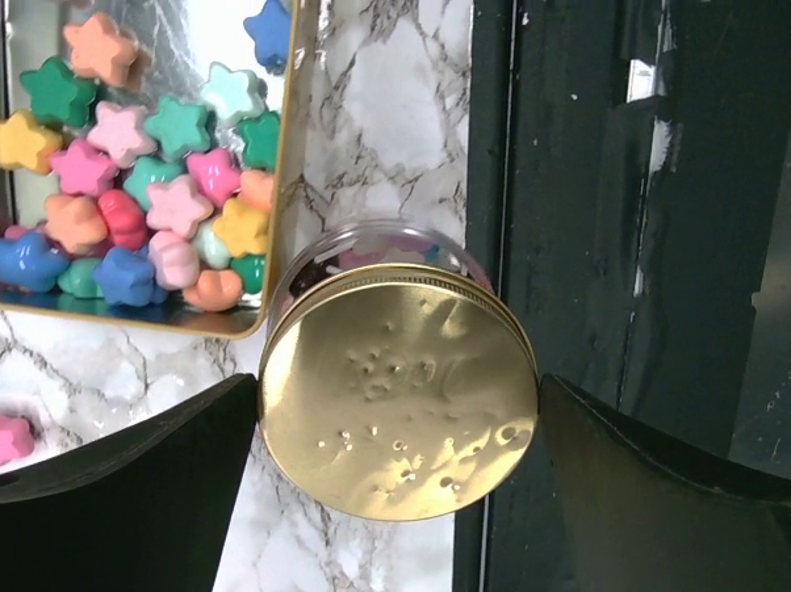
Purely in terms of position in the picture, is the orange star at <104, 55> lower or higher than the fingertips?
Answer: higher
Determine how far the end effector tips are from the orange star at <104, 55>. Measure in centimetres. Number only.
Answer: 16.0
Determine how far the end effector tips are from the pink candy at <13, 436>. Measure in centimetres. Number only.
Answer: 19.3
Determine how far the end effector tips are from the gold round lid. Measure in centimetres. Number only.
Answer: 1.3
